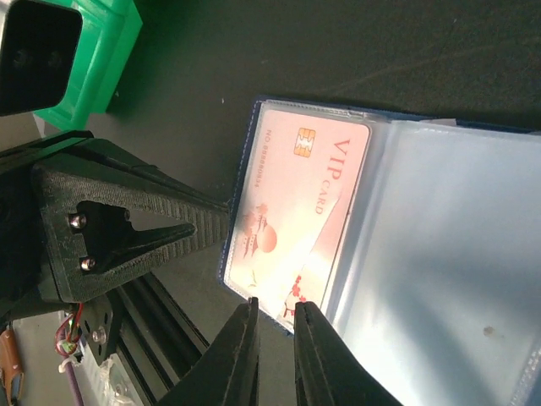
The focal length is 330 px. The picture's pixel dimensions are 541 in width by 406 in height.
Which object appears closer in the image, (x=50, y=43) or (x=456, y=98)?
(x=456, y=98)

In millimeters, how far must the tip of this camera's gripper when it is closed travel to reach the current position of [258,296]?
61

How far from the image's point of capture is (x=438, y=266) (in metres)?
0.100

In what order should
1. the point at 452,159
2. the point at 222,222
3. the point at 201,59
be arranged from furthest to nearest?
the point at 201,59, the point at 222,222, the point at 452,159

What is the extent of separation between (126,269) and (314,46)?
0.431 feet

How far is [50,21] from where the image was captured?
129mm

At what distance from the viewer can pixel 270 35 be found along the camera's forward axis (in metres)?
0.165

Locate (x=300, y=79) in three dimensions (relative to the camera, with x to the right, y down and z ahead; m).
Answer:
(0.015, -0.057, 0.152)

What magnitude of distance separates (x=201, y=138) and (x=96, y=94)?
0.441 feet

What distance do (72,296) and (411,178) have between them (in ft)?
0.489

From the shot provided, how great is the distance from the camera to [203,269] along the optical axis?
8.06 inches

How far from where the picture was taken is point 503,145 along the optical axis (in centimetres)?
9.0

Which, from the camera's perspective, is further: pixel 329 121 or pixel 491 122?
pixel 329 121

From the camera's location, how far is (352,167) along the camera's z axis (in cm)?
12.2

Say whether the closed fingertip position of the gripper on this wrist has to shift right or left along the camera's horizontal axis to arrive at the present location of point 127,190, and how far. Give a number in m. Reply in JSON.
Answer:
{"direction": "left", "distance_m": 0.061}

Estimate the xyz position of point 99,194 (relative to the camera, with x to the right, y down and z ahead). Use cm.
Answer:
(-6.9, -0.4, 13.5)

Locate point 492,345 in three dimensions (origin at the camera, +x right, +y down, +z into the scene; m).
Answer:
(0.059, 0.037, 0.086)

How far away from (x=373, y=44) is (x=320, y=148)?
0.044 metres

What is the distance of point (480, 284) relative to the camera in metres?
0.090

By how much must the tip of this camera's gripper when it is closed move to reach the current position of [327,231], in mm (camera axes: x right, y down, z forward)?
(21, -23, 33)

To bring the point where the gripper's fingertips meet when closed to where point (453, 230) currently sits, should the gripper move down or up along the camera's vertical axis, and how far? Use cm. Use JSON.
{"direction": "up", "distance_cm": 2.5}

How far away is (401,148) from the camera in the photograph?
0.359ft

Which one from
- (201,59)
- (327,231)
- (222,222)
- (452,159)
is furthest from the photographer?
(201,59)

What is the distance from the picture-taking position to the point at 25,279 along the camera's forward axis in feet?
0.462

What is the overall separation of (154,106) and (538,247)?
0.243 metres

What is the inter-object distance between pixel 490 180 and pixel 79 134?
0.651ft
